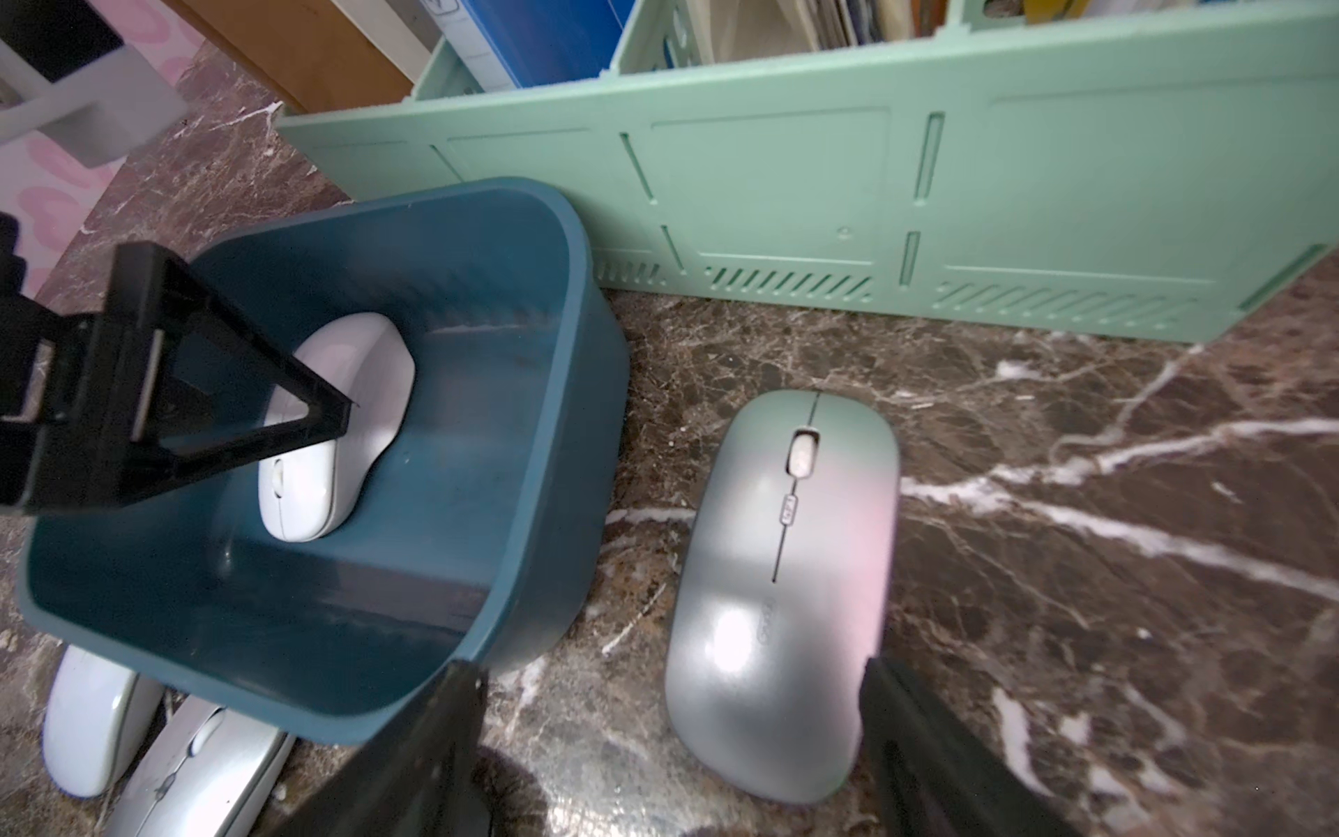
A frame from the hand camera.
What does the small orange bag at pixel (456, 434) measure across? not in this picture
